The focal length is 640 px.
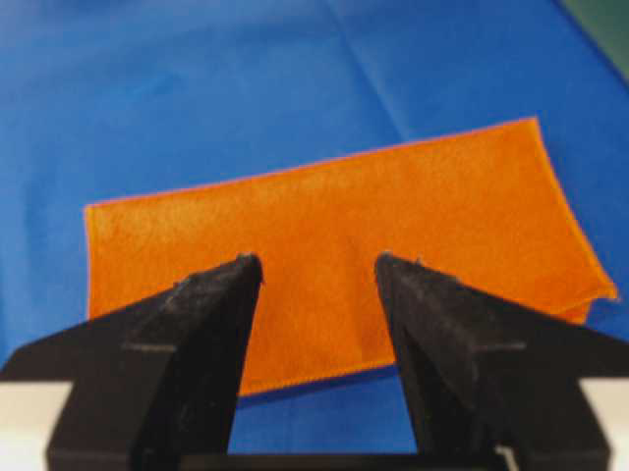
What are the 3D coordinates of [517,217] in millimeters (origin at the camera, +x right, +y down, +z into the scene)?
(126, -17, 388)

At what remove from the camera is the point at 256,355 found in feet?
1.133

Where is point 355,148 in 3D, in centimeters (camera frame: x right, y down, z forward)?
(3.0, -6.5, 43.3)

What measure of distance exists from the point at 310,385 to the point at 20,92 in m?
0.331

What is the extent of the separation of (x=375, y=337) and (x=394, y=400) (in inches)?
1.41

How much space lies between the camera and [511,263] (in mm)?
371

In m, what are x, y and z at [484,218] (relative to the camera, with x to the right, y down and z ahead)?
(0.106, -0.016, 0.390)

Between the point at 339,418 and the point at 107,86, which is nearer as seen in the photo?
the point at 339,418

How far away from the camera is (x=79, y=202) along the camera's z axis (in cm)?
42.2

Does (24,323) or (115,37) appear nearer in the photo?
(24,323)

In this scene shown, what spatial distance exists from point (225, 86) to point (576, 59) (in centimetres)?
26.1

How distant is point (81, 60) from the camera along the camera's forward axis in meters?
0.509

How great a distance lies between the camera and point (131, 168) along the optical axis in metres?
0.437

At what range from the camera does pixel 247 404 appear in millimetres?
337

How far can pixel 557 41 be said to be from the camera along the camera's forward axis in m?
0.486

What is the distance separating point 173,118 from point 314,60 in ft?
0.385

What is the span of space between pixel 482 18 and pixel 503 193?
184mm

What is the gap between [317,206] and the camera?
1.316 feet

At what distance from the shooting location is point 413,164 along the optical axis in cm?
41.7

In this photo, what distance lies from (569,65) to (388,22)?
142 millimetres
